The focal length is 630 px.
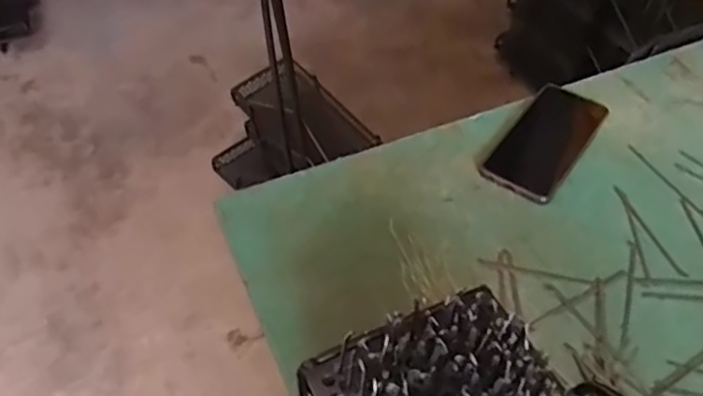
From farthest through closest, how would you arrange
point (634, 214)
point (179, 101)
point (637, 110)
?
point (179, 101), point (637, 110), point (634, 214)

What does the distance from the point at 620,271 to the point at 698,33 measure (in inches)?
15.97

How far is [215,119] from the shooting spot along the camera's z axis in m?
1.637

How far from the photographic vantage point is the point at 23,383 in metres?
1.135

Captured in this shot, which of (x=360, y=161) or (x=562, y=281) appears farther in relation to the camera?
(x=360, y=161)

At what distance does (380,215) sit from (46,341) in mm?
895

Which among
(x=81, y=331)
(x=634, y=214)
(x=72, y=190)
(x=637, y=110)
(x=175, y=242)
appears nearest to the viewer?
(x=634, y=214)

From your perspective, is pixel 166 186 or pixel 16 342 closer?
pixel 16 342

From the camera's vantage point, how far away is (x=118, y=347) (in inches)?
46.43

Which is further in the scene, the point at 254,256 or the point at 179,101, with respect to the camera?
the point at 179,101

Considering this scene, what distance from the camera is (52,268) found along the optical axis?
1.274m

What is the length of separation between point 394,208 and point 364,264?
64mm

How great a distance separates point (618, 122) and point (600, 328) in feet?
0.857

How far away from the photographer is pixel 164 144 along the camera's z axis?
5.311 feet

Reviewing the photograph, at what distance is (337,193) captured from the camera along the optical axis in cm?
60.7

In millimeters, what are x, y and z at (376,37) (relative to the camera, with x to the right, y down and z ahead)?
(79, -512, 2021)

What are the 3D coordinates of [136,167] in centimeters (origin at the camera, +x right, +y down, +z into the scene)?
(-50.9, -7.2, 149.3)

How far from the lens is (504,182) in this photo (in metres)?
0.634

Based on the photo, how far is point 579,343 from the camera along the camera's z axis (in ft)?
1.680

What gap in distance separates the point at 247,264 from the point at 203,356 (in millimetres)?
692

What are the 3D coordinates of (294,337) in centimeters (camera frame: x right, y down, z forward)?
(-4.8, 11.8, 53.2)

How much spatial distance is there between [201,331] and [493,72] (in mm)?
1121

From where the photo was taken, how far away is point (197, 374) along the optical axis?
1.163m
